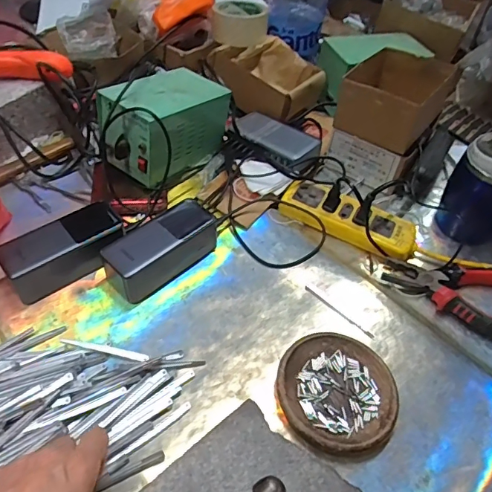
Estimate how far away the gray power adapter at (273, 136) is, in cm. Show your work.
Endpoints: (236, 120), (318, 156)
Physical size ≈ 13.4 cm
Size in pixels = √((318 - 236)² + (156 - 120)²) = 90 px
Focal length ≈ 450 px
Depth = focal length · physical size / size in pixels = 450 · 13.4 / 90 = 67.0 cm
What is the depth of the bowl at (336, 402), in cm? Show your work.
Endpoints: (336, 333), (336, 456)
Physical size ≈ 12.1 cm
Size in pixels = 456 - 333 = 123 px
Depth = focal length · physical size / size in pixels = 450 · 12.1 / 123 = 44.3 cm
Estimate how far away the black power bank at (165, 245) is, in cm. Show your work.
Endpoints: (109, 283), (212, 214)
Physical size ≈ 14.3 cm
Size in pixels = √((212 - 109)² + (283 - 214)²) = 124 px
Depth = focal length · physical size / size in pixels = 450 · 14.3 / 124 = 51.9 cm
